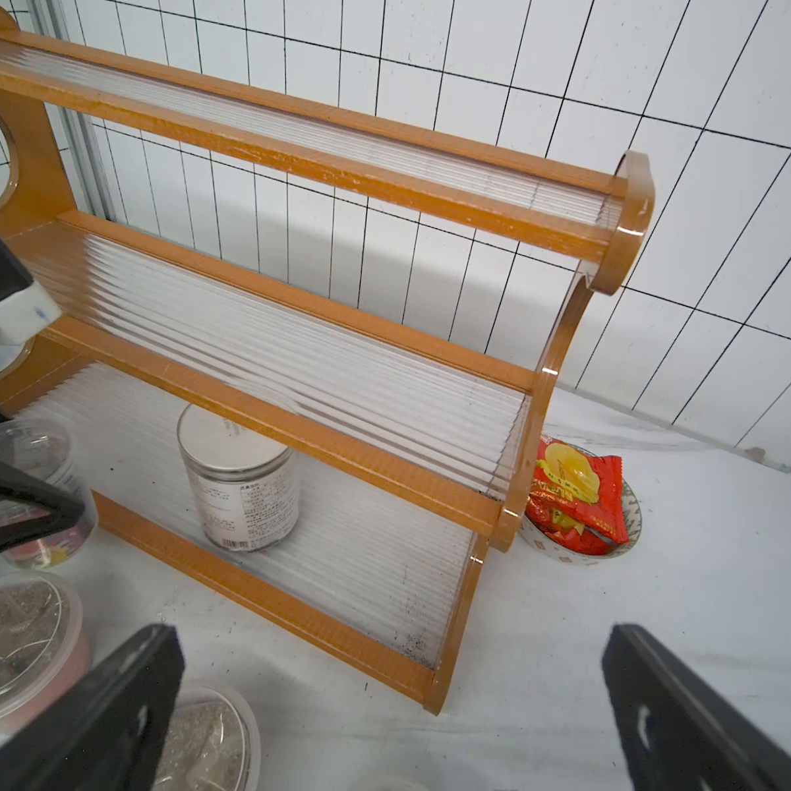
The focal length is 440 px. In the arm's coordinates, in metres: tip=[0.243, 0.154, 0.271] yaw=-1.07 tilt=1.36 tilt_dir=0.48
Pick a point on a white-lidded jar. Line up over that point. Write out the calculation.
White-lidded jar: at (244, 481)
Going straight down, the gripper lands: below the picture
Gap right in the picture ≈ -0.090 m
Gap up in the picture ≈ 0.163 m
Picture right, in the arm's axes = (cos(yaw), sin(yaw)) = (cos(-1.07), sin(-1.07)) = (0.480, -0.877)
Picture up, in the arm's axes = (-sin(yaw), cos(yaw)) = (0.877, 0.480)
Move = gap right × picture right + gap up × picture up = -0.090 × (0.480, -0.877) + 0.163 × (0.877, 0.480) = (0.100, 0.157) m
New position = tip + move = (0.243, 0.154) + (0.100, 0.157) = (0.343, 0.311) m
Length of the move = √(0.100² + 0.157²) = 0.186 m
Lined up to begin with (within 0.02 m)? 0.186 ≥ 0.02, so no
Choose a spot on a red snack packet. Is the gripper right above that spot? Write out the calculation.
Red snack packet: at (579, 498)
Going straight down, the gripper lands: below the picture
Gap right in the picture ≈ 0.186 m
Gap up in the picture ≈ 0.211 m
Picture right, in the arm's axes = (cos(yaw), sin(yaw)) = (cos(-1.07), sin(-1.07)) = (0.480, -0.877)
Picture up, in the arm's axes = (-sin(yaw), cos(yaw)) = (0.877, 0.480)
Move = gap right × picture right + gap up × picture up = 0.186 × (0.480, -0.877) + 0.211 × (0.877, 0.480) = (0.274, -0.062) m
New position = tip + move = (0.243, 0.154) + (0.274, -0.062) = (0.517, 0.092) m
Length of the move = √(0.274² + (-0.062)²) = 0.281 m
Lined up (within 0.02 m)? 0.281 ≥ 0.02, so no
